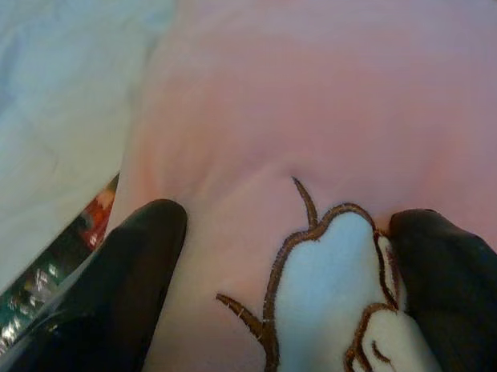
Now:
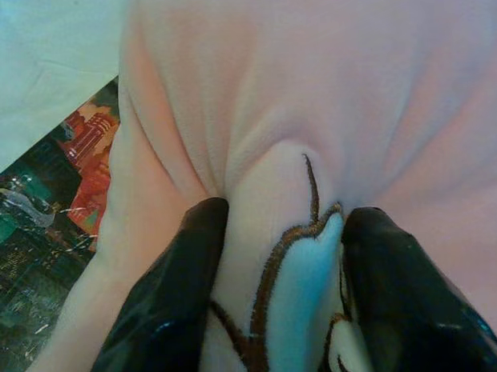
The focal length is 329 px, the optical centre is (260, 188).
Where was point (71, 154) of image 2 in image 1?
[92, 242]
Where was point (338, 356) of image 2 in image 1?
moved
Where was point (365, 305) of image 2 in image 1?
on the gripper
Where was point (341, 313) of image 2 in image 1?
moved
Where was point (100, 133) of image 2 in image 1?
hidden
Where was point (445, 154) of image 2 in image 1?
hidden
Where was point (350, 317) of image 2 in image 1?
on the gripper
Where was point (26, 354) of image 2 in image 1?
out of view
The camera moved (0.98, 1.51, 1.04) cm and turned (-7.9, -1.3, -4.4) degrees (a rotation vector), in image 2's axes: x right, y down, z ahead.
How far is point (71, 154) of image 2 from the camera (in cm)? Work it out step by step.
Same point in image 1: (92, 242)
Lens distortion: small
Corrected for the turn = (92, 242) rotated by (7.9, 1.3, 4.4) degrees = (101, 183)
Shift in x = 101 - 71 = 30 px
Pixels from centre = 101 - 260 = -159 px
Depth = (focal length * move right - pixels from centre * move ahead) / shift = (329 * 0.98 - (-159) * 1.04) / 30 = (322.42 - (-165.36)) / 30 = 487.78 / 30 = 16.3 cm
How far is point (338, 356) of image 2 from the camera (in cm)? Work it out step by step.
Same point in image 1: it moved, so can't triangulate
Depth by eye ~ 6.8 cm
